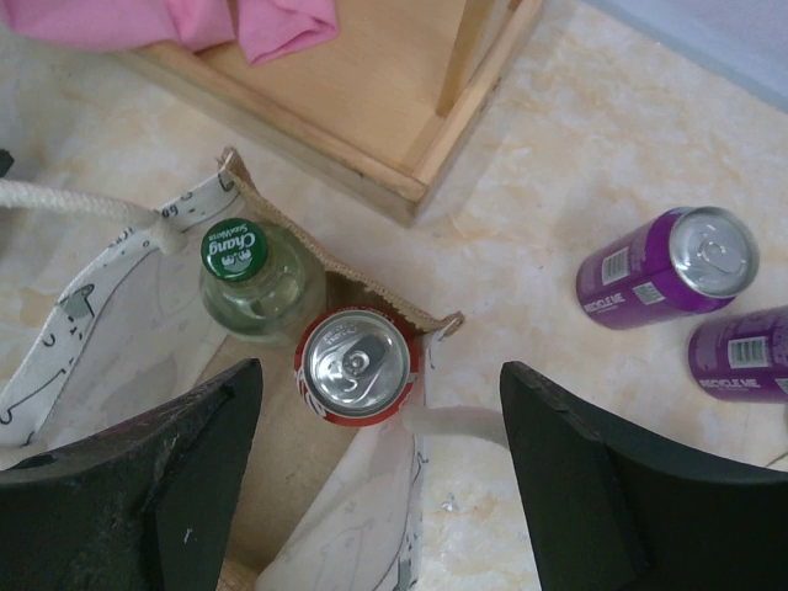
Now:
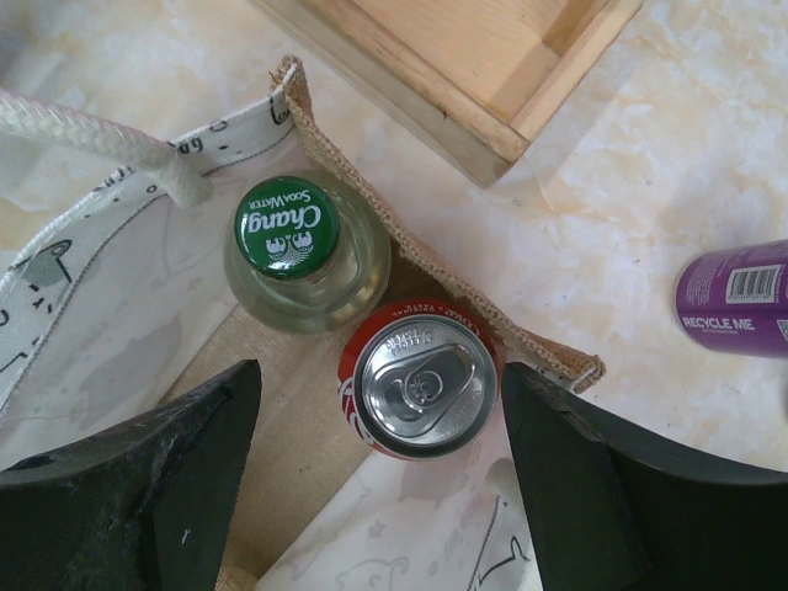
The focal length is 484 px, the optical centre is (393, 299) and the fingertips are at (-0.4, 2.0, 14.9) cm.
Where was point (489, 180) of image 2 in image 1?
[408, 220]
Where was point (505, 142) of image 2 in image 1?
[409, 188]
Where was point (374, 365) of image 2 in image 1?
[317, 353]
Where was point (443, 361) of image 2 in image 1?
[367, 342]
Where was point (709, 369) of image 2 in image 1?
[617, 346]
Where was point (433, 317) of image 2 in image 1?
[355, 312]
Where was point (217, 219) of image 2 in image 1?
[194, 271]
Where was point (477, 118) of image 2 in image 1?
[385, 174]
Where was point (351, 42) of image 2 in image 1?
[285, 133]
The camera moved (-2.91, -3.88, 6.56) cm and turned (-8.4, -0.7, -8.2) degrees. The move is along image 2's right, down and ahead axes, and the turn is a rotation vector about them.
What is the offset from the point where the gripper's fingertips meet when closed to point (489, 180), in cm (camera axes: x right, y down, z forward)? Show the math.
Same point in image 1: (408, 220)
Lens distortion: small
Corrected for the turn = (408, 220) rotated by (8.4, 0.7, 8.2) degrees = (431, 149)
Shift in x = 431 − 489 = -58 px
Pixels from centre = 431 − 393 = 38 px
Depth = (focal length × move right − pixels from centre × move ahead) / shift = (484 × (-2.91) − 38 × 6.56) / (-58) = (-1408.44 − 249.28) / (-58) = -1657.72 / (-58) = 28.6 cm
Right of the camera = (x − centre x) × depth / focal length = (489 − 393) × 28.6 / 484 = 5.7 cm
Down from the camera = (y − centre y) × depth / focal length = (180 − 299) × 28.6 / 484 = -7.0 cm
From the fingertips = (right, down, depth) − fingertips = (5.7, -7.0, 28.6) − (-0.4, 2.0, 14.9) = (6.1, -9.0, 13.7) cm
Is that point where the fingertips would close? no
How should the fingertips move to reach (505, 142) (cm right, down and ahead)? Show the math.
Same point in image 1: (409, 188)
Lens distortion: small
Corrected for the turn = (409, 188) rotated by (8.4, 0.7, 8.2) degrees = (437, 114)
Shift in x = 437 − 505 = -68 px
Pixels from centre = 437 − 393 = 44 px
Depth = (focal length × move right − pixels from centre × move ahead) / shift = (484 × (-2.91) − 44 × 6.56) / (-68) = (-1408.44 − 288.64) / (-68) = -1697.08 / (-68) = 25.0 cm
Right of the camera = (x − centre x) × depth / focal length = (505 − 393) × 25.0 / 484 = 5.8 cm
Down from the camera = (y − centre y) × depth / focal length = (142 − 299) × 25.0 / 484 = -8.1 cm
From the fingertips = (right, down, depth) − fingertips = (5.8, -8.1, 25.0) − (-0.4, 2.0, 14.9) = (6.2, -10.1, 10.1) cm
Is that point where the fingertips would close? no
